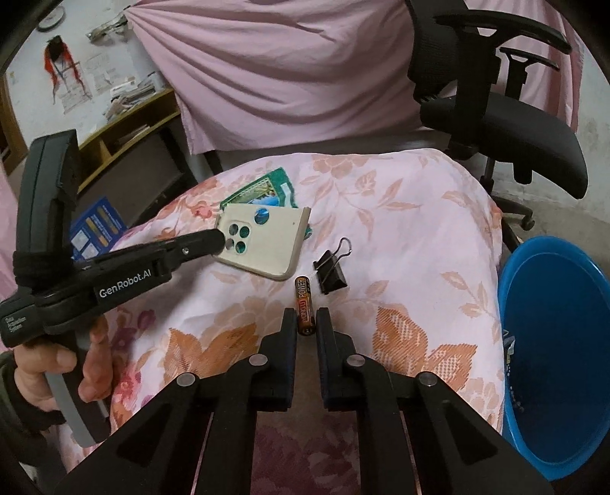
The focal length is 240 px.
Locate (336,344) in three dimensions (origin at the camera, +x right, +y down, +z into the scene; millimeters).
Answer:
(13, 36, 88)

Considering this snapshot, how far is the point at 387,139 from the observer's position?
86.2 centimetres

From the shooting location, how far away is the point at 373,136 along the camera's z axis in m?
0.869

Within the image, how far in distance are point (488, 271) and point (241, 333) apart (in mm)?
160

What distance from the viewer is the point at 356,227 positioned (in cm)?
16.3

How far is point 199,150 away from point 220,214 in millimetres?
1108

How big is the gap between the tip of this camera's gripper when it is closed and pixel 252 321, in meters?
0.033

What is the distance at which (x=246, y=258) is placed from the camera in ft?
0.562

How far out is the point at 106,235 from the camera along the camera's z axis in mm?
262

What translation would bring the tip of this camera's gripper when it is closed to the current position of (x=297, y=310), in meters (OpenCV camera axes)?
(-0.004, -0.005, 0.001)

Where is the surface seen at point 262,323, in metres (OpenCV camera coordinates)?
(-0.024, 0.042, 0.137)

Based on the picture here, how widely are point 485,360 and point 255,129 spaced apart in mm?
1065

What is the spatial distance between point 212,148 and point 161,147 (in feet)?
1.367

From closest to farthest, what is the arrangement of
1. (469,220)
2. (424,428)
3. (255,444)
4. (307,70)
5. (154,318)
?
(424,428) → (255,444) → (469,220) → (154,318) → (307,70)

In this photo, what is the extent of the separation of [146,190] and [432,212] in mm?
1460

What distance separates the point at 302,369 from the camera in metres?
0.109

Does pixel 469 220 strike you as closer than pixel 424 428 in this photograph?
No

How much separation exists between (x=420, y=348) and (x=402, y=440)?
66mm

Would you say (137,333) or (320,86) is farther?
(320,86)

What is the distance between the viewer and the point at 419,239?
0.135 m

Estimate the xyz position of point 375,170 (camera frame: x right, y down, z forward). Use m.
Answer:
(0.062, -0.071, 0.183)

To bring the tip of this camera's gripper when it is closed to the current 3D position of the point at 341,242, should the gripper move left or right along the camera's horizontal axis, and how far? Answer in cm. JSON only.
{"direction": "right", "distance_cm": 2.6}

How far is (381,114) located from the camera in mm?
733

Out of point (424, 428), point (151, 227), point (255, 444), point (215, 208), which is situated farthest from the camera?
point (151, 227)

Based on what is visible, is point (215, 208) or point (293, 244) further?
point (215, 208)

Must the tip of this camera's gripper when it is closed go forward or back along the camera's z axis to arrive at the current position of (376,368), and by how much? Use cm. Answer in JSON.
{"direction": "back", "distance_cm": 6.1}

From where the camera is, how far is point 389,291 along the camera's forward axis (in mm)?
124
